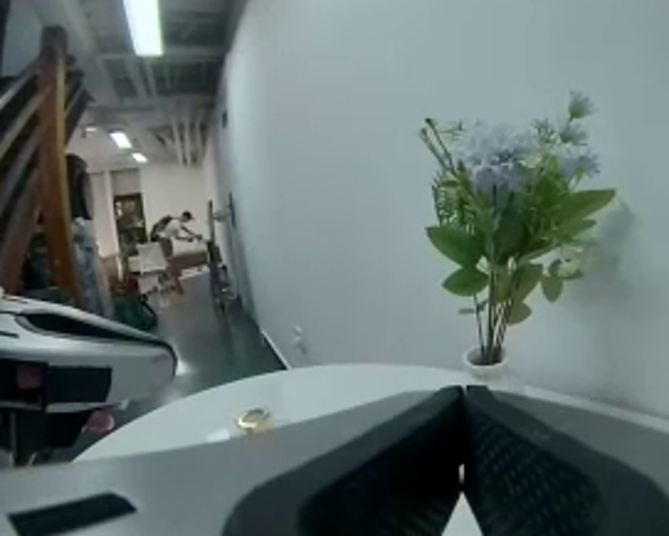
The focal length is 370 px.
- From the camera's viewpoint, is point 233,349 closer in than point 635,92? Return a boolean.
- False
- What depth does the camera see point 657,248 at?
- 24 cm
- I'd like to know the distance between point 559,477 and point 657,248.
- 30 cm
- Is point 381,497 out past 3.9 cm from the camera? Return a boolean.
- True
- What is the depth value of point 260,312?
- 276 cm
- Please tell me the depth of point 354,33 as seen from the camera.
- 71 cm
